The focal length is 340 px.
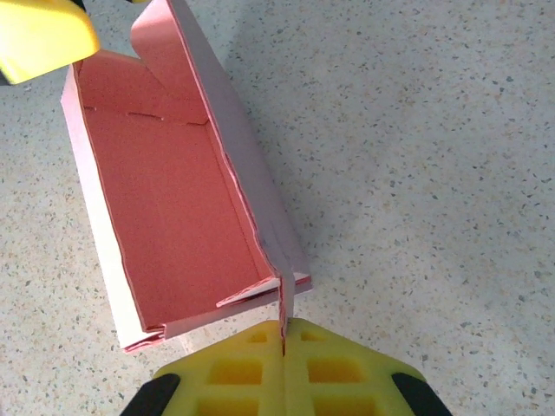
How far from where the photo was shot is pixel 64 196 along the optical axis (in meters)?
0.288

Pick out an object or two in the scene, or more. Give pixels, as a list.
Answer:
- box [174,209]

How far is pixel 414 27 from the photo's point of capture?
249 millimetres

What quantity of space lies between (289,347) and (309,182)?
17.9cm

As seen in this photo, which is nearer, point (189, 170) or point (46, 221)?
point (189, 170)

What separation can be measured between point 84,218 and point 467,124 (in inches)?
11.82

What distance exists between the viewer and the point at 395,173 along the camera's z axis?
232 mm

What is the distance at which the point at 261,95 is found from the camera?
266 millimetres

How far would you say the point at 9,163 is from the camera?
30.8 centimetres

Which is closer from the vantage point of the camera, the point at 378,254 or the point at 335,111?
the point at 378,254

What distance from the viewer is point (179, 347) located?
0.241 metres

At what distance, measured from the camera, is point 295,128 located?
0.834 feet

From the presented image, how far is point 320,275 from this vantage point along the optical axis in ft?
0.753

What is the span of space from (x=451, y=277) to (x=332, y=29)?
0.665 feet

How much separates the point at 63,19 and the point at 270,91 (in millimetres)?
165

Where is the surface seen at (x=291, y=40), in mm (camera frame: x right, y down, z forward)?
(10, -137, 270)

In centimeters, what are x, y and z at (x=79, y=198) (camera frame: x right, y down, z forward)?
(-16.8, -1.1, 28.4)
